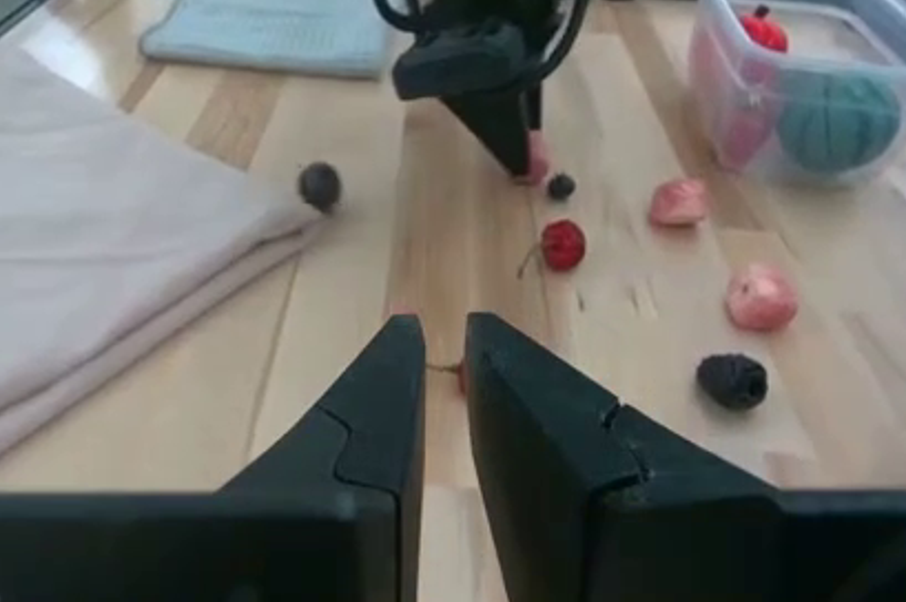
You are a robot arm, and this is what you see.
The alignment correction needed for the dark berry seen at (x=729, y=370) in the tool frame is 132mm right and 103mm down.
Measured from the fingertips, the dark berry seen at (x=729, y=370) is 226mm away.
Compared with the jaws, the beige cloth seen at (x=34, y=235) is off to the left.
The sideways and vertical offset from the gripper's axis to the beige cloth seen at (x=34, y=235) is 178mm left and 76mm down.
